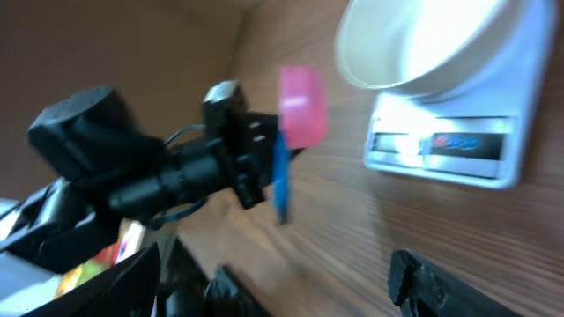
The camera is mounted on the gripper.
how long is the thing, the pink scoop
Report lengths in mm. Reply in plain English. I'd put the pink scoop at 67 mm.
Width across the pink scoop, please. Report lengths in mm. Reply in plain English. I'd estimate 40 mm.
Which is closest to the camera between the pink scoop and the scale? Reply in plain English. Looks like the pink scoop.
